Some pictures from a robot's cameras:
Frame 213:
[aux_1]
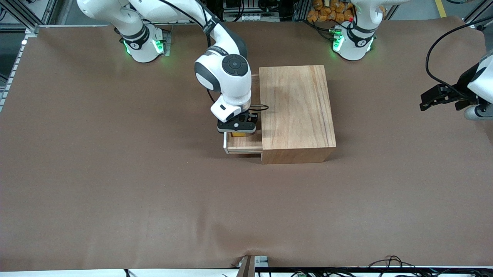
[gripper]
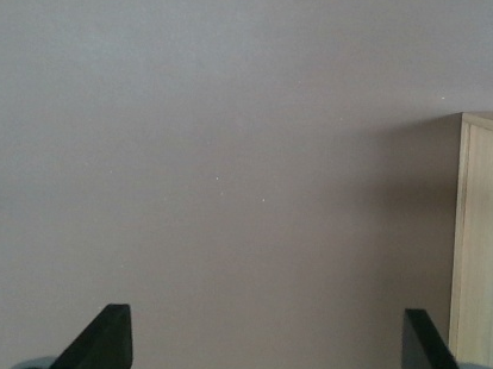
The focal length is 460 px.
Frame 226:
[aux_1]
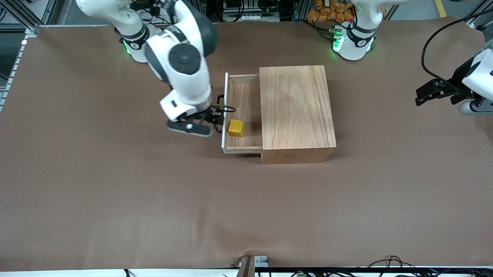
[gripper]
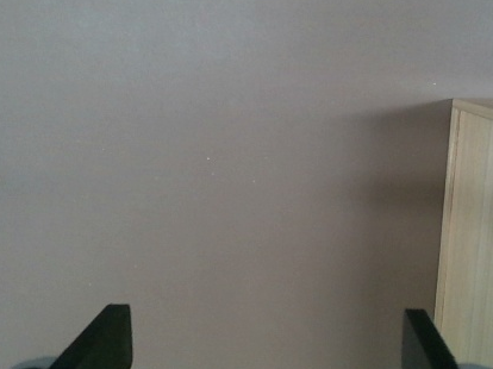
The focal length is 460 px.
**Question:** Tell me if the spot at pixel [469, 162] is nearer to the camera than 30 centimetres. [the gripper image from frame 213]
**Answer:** No.

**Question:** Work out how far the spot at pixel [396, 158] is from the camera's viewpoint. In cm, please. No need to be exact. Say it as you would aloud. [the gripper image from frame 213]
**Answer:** Fifty-six centimetres.

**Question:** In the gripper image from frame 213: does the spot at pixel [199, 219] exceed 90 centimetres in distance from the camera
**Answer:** No.

